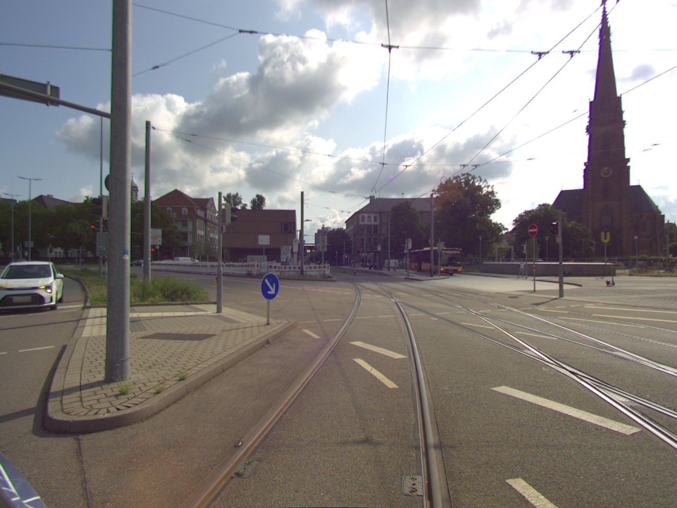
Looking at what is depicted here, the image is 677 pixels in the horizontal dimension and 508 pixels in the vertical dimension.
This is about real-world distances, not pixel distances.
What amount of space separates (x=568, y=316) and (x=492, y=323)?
331 centimetres

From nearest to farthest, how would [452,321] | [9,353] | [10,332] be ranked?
1. [9,353]
2. [10,332]
3. [452,321]

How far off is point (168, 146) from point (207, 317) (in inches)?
301

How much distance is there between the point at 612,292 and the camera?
22.5 m

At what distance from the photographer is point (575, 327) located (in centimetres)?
988

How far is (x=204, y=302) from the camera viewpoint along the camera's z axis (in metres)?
14.4

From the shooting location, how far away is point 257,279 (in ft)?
106

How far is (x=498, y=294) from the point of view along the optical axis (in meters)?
20.8

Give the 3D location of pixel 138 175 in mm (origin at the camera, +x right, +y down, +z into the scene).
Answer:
(-5044, -1918, 10594)

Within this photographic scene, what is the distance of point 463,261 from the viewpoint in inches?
1724

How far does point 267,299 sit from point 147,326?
8.06 metres

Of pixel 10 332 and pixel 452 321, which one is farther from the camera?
pixel 452 321

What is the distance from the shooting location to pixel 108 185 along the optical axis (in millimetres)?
30040

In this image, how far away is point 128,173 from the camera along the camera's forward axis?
35.0 feet

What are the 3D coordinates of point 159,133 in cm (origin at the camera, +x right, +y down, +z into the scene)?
(-170, -111, 398)

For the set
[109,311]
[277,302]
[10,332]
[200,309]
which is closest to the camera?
[10,332]

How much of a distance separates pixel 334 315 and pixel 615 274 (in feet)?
138

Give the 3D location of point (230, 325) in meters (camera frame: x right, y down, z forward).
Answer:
(-2.46, 1.57, 9.58)

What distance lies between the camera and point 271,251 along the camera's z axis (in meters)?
55.6

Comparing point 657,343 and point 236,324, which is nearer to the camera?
point 657,343

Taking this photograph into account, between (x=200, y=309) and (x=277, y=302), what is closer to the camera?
(x=200, y=309)

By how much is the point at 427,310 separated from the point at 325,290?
30.4ft

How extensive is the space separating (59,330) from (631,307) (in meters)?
16.6
